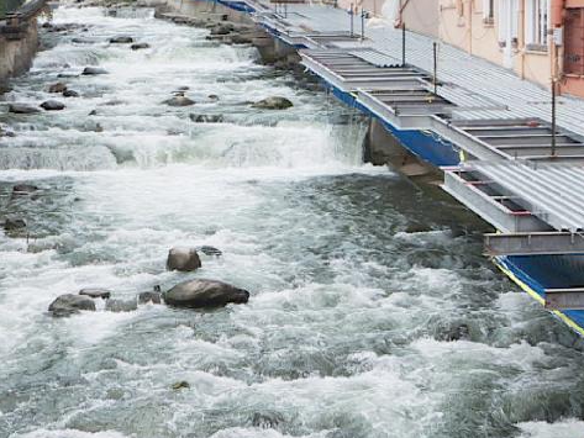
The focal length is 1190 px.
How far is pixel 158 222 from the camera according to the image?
76.6ft

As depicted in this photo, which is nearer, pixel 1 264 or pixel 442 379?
pixel 442 379

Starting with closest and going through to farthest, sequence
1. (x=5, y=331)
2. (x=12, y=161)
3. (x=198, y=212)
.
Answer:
(x=5, y=331) → (x=198, y=212) → (x=12, y=161)

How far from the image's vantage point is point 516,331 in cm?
1620

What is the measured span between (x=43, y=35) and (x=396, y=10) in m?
24.8

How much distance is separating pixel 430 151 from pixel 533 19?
709 cm

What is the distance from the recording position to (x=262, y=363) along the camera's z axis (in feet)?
50.0

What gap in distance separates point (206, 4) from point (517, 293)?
54119 mm

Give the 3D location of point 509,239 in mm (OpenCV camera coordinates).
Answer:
(2229, 215, 12324)

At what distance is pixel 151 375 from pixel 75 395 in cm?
104

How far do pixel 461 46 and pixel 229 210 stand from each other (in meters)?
14.2

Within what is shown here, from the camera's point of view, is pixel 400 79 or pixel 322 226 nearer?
pixel 322 226

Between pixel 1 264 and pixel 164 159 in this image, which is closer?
pixel 1 264

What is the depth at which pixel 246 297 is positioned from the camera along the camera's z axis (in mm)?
18032

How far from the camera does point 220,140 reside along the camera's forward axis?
2989 cm

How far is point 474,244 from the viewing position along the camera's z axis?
69.0 ft

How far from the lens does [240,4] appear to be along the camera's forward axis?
59.6m

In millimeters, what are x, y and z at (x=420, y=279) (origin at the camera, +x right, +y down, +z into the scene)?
(2029, 957, 18955)

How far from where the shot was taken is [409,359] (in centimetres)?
1523

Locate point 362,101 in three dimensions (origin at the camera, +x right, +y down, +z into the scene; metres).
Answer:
(1.45, -2.43, 24.70)

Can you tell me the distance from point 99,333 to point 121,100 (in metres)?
21.8

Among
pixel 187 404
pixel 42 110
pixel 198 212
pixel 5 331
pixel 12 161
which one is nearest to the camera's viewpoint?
pixel 187 404

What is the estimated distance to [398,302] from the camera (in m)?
17.7
